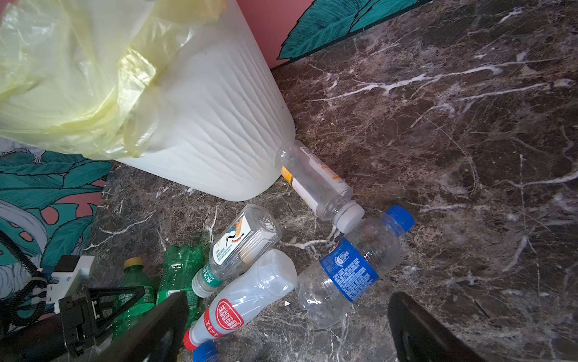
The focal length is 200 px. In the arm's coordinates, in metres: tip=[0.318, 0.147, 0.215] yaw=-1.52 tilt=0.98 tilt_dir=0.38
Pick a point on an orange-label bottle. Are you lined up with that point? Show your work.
Orange-label bottle: at (315, 185)
Spot straight below the gripper: (345, 295)
Offset right in the picture ≈ -0.023 m
Offset up in the picture ≈ 0.123 m
Picture right, in the arm's axes = (cos(yaw), sin(yaw)) = (cos(-1.52), sin(-1.52)) = (0.051, -0.999)
Picture up, in the arm's axes = (-sin(yaw), cos(yaw)) = (0.999, 0.051)
Move = offset right × picture right + offset up × picture up = -0.023 × (0.051, -0.999) + 0.123 × (0.999, 0.051) = (0.122, 0.029) m
Goal = tip + move = (0.318, 0.147) + (0.122, 0.029) = (0.440, 0.176) m
Length of the move = √(0.122² + 0.029²) = 0.125 m
Lined up (within 0.02 m)? 0.125 ≥ 0.02, so no
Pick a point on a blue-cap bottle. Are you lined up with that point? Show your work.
Blue-cap bottle: at (350, 269)
Spot straight below the gripper: (345, 295)
Offset right in the picture ≈ 0.009 m
Offset up in the picture ≈ 0.024 m
Picture right, in the arm's axes = (cos(yaw), sin(yaw)) = (cos(-1.52), sin(-1.52)) = (0.051, -0.999)
Picture up, in the arm's axes = (-sin(yaw), cos(yaw)) = (0.999, 0.051)
Move = offset right × picture right + offset up × picture up = 0.009 × (0.051, -0.999) + 0.024 × (0.999, 0.051) = (0.024, -0.008) m
Goal = tip + move = (0.318, 0.147) + (0.024, -0.008) = (0.342, 0.139) m
Length of the move = √(0.024² + (-0.008)²) = 0.025 m
Lined up (within 0.02 m)? 0.025 ≥ 0.02, so no
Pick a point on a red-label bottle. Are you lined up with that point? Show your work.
Red-label bottle: at (244, 301)
Spot straight below the gripper: (345, 295)
Offset right in the picture ≈ -0.128 m
Offset up in the picture ≈ -0.006 m
Picture right, in the arm's axes = (cos(yaw), sin(yaw)) = (cos(-1.52), sin(-1.52)) = (0.051, -0.999)
Picture up, in the arm's axes = (-sin(yaw), cos(yaw)) = (0.999, 0.051)
Move = offset right × picture right + offset up × picture up = -0.128 × (0.051, -0.999) + (-0.006) × (0.999, 0.051) = (-0.013, 0.128) m
Goal = tip + move = (0.318, 0.147) + (-0.013, 0.128) = (0.305, 0.275) m
Length of the move = √((-0.013)² + 0.128²) = 0.129 m
Lined up (within 0.02 m)? 0.129 ≥ 0.02, so no
